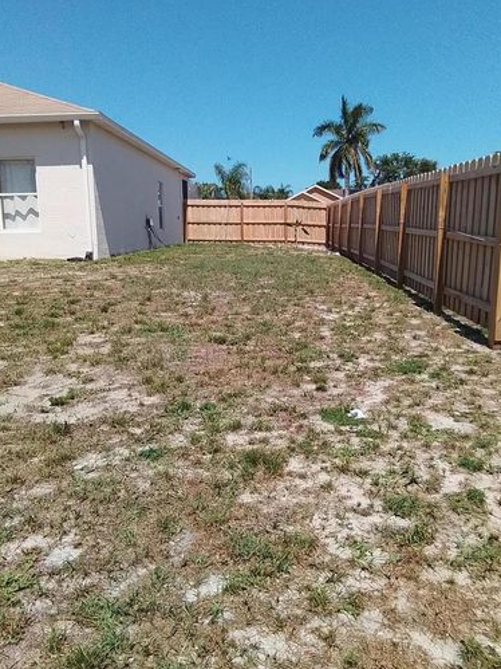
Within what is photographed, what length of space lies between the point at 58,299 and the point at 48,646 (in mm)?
6588

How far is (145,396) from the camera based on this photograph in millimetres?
3924

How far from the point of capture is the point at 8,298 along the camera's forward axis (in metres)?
7.82

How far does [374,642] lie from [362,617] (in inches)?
4.3

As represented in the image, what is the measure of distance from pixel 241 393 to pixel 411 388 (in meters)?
1.26

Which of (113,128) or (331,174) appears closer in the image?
(113,128)

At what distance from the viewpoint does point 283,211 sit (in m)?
22.1

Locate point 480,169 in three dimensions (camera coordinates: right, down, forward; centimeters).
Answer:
(240, -172, 599)

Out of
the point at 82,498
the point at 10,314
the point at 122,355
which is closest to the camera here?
the point at 82,498

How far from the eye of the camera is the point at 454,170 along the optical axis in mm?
6908

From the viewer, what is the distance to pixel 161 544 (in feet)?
7.21

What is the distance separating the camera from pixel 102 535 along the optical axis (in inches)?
88.6

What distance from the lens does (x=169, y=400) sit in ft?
12.6

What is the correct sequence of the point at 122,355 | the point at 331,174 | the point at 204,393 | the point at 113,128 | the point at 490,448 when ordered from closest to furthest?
the point at 490,448, the point at 204,393, the point at 122,355, the point at 113,128, the point at 331,174

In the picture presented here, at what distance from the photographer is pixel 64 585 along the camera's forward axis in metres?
1.97

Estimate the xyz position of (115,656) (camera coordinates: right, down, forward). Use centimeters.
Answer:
(-40, 95, 166)

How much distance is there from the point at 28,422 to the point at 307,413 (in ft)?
5.68

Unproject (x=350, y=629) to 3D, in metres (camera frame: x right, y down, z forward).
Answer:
(0.32, 0.93, 1.79)

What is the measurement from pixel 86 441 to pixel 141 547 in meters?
1.12

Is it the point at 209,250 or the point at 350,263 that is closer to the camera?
the point at 350,263

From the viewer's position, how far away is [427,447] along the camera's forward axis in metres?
3.12

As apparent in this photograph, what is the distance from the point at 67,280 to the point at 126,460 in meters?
7.24

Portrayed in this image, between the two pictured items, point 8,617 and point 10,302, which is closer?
point 8,617
